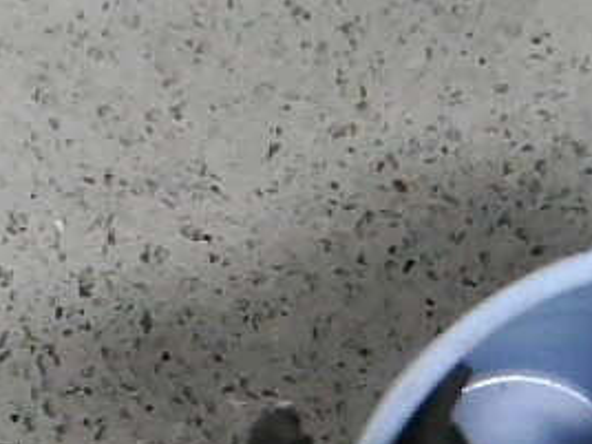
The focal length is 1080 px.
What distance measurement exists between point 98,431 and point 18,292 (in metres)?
0.031

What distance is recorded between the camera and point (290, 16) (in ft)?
0.728

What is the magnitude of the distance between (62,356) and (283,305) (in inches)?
1.73

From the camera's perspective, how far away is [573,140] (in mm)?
215

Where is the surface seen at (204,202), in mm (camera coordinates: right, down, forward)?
(-18, -4, 217)

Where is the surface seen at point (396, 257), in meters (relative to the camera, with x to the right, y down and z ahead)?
(0.020, 0.007, 0.213)

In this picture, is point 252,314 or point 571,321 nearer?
point 571,321

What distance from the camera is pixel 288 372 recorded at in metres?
0.211

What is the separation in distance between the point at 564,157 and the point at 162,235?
0.268 feet

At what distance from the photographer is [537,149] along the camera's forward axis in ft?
0.705

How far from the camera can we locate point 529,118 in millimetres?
216

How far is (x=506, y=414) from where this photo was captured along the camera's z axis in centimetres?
20.6

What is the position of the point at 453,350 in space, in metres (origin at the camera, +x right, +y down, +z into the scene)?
(0.017, 0.013, 0.112)

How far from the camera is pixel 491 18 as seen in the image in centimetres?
21.9

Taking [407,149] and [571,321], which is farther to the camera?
[407,149]

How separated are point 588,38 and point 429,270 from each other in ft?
0.189

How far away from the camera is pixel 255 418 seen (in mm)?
210

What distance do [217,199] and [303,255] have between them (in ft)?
0.067

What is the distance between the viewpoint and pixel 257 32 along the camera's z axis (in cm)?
22.2
